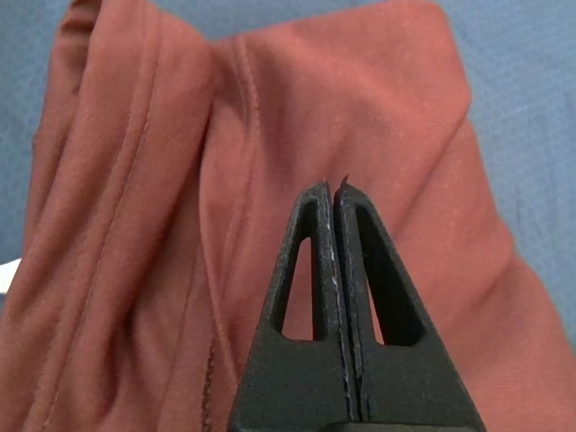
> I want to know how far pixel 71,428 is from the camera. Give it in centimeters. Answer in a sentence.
The range from the camera to pixel 71,428 is 15.7 cm.
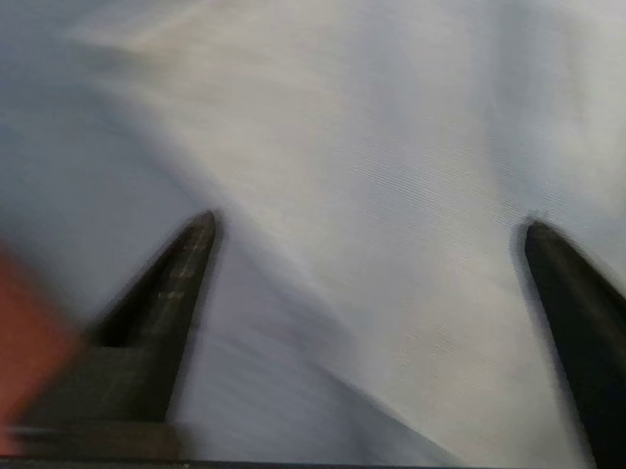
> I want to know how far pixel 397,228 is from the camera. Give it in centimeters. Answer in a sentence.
The range from the camera to pixel 397,228 is 24.2 cm.
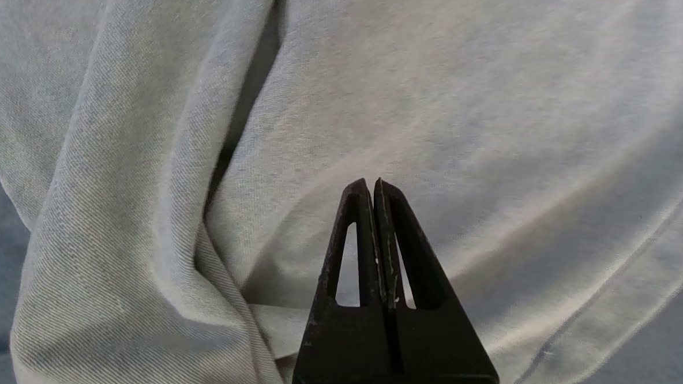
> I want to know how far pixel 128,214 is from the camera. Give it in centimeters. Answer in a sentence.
The range from the camera to pixel 128,214 is 16.2 cm.
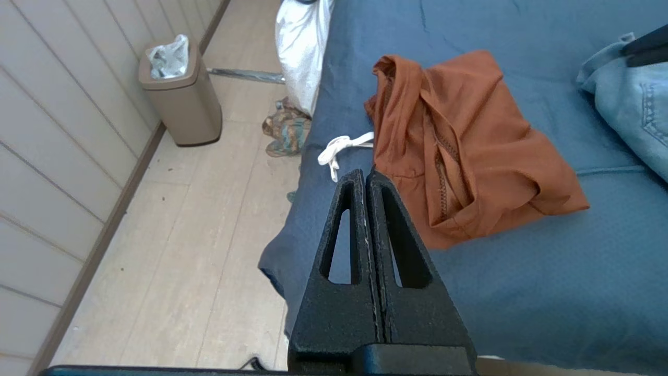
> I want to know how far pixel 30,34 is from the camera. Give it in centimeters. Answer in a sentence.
The range from the camera to pixel 30,34 is 76.8 cm.
